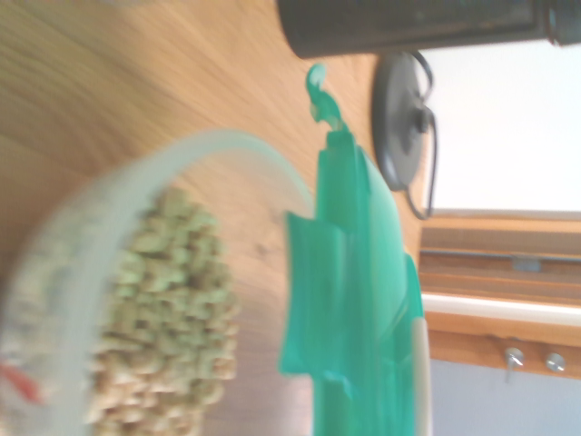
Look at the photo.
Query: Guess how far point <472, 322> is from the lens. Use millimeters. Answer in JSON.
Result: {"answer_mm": 2120}
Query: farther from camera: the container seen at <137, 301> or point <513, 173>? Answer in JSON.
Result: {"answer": "point <513, 173>"}
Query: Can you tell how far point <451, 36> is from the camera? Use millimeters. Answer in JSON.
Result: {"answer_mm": 353}
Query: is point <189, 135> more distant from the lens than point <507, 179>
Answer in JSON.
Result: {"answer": false}
